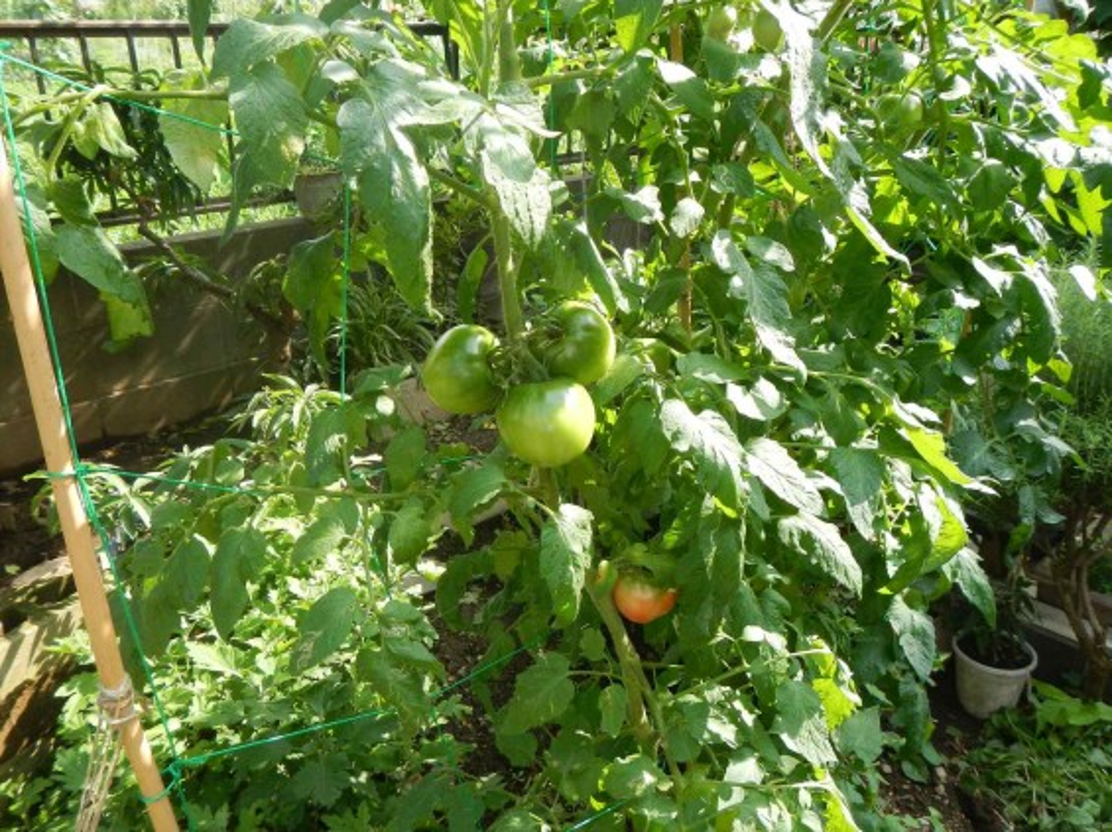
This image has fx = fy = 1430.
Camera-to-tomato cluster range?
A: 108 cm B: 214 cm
A: 108 cm
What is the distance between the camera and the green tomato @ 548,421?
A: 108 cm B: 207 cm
A: 108 cm
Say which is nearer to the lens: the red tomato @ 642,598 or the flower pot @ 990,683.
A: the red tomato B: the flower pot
A: the red tomato
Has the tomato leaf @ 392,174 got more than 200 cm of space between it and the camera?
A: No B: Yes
A: No
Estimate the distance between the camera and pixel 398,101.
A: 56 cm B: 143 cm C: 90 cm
C: 90 cm
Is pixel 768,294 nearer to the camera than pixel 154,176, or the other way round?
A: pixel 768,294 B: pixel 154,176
A: pixel 768,294
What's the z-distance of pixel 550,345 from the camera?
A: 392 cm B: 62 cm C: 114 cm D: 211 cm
C: 114 cm
